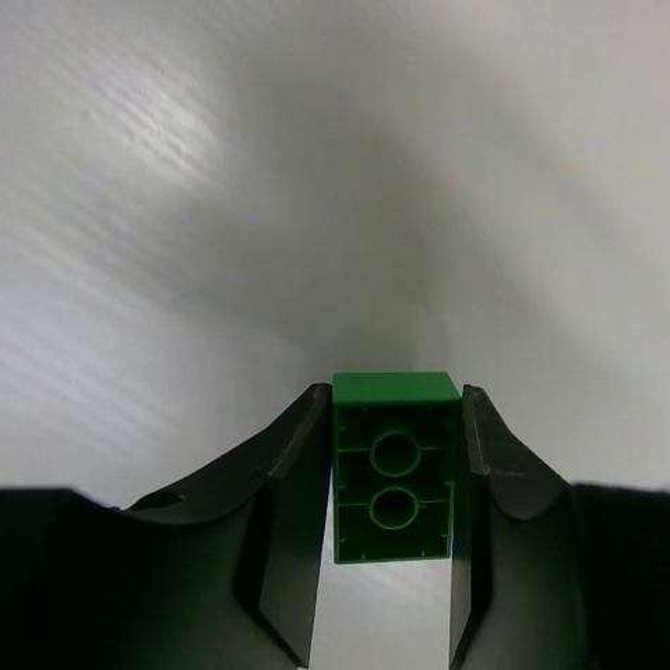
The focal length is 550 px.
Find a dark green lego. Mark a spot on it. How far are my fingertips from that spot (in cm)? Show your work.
Where the fingertips would meet: at (382, 401), depth: about 14.9 cm
Dark green lego: at (397, 419), depth: about 13.1 cm
Forward = object depth - fingertip depth = 13.1 - 14.9 = -1.8 cm
Right of the fingertips: about 0.4 cm
Down from the fingertips: about 0.2 cm
Distance = sqrt(forward^2 + right^2 + down^2) = sqrt((-1.8)^2 + 0.4^2 + 0.2^2) = 1.9 cm
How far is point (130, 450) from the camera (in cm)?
16.0
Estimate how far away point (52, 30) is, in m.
0.12
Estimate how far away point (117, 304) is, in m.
0.14
